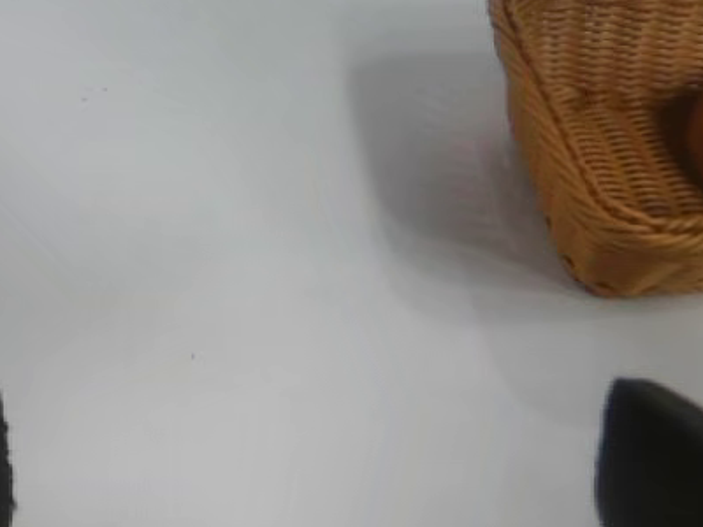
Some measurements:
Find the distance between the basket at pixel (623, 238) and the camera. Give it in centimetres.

37.2

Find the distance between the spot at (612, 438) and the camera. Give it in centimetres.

11.3

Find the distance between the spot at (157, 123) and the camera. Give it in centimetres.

51.5

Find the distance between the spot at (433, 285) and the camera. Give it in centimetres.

46.4

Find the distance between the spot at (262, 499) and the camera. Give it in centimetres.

38.4

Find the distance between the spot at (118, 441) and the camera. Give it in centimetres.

39.3

